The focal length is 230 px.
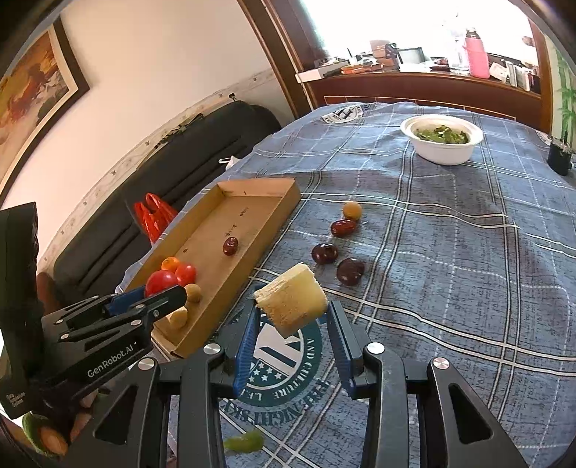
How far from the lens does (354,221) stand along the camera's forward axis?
284 millimetres

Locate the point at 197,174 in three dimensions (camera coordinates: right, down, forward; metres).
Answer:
(-0.513, -0.342, 1.186)

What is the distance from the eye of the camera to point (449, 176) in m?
0.259

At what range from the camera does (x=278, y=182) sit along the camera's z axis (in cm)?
37.2

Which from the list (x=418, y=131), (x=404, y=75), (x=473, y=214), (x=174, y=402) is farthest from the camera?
(x=404, y=75)

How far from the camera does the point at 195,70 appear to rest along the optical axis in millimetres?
1167

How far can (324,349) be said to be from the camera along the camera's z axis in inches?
7.34

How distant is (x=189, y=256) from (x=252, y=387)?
0.257 m

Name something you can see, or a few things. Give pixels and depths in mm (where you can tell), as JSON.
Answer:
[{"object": "tray", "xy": [281, 186]}, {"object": "pale banana chunk", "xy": [291, 302], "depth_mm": 110}]

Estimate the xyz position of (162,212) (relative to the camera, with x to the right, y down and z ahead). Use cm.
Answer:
(-65.9, -12.3, 105.4)

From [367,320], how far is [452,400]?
0.150m

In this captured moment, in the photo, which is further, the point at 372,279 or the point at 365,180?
the point at 365,180

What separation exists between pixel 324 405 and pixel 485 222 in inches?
10.58

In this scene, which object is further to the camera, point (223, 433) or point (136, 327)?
point (223, 433)

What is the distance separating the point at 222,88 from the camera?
1.312m

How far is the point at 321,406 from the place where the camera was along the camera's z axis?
0.147 metres

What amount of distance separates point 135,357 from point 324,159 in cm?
43.7

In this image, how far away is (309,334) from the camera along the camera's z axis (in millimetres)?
202
